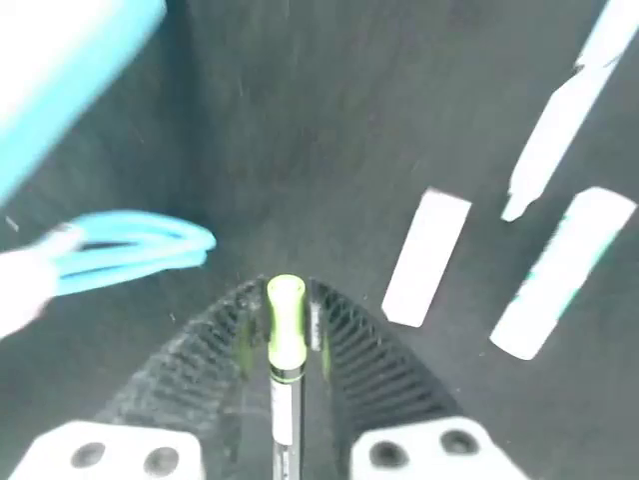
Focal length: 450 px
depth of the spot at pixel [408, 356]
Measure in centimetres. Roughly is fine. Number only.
10
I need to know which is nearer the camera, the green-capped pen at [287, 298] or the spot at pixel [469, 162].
green-capped pen at [287, 298]
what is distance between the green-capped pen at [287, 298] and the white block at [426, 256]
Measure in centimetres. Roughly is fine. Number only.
12
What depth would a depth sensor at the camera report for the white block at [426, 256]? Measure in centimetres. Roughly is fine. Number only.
22
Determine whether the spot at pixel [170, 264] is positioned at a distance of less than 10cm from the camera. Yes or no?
No
